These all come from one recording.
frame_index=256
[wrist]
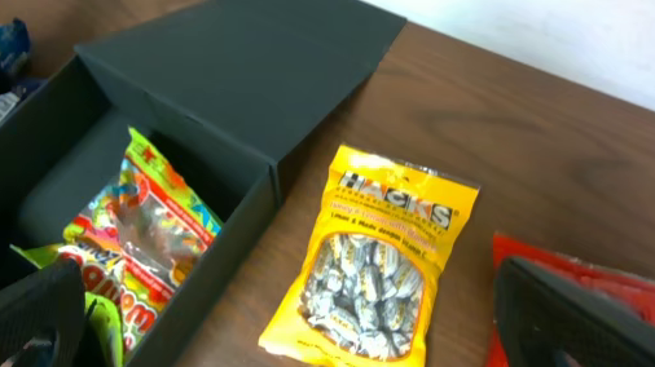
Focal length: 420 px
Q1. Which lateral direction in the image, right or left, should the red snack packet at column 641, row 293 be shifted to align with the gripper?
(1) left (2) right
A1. 1

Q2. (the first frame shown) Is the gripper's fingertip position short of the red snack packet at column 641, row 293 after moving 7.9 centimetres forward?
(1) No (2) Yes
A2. 2

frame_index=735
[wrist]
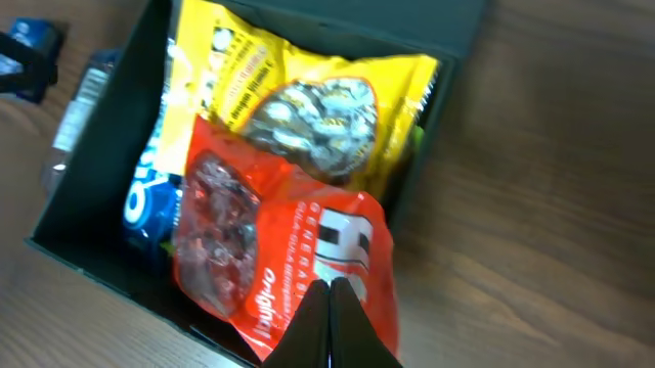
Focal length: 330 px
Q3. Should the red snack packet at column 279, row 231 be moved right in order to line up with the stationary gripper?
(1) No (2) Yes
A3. 2

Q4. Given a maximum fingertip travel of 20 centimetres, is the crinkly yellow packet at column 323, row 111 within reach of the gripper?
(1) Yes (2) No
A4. 1

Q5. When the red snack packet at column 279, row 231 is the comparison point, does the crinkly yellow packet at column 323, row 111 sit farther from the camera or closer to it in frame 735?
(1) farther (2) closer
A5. 1

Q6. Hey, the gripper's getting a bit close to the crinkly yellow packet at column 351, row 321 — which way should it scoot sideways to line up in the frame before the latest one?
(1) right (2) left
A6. 1

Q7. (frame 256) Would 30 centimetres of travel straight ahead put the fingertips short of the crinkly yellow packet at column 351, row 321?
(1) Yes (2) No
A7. 2

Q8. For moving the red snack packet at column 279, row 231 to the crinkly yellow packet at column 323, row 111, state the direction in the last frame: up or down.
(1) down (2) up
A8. 2

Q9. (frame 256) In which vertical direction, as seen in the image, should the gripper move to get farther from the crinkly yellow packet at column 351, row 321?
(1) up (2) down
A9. 1

